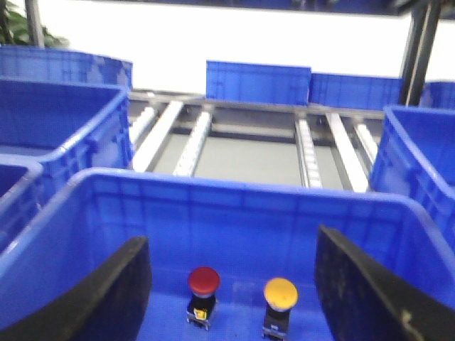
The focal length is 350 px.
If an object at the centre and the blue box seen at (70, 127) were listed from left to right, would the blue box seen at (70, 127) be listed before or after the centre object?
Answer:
Before
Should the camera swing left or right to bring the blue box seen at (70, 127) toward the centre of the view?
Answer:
Left
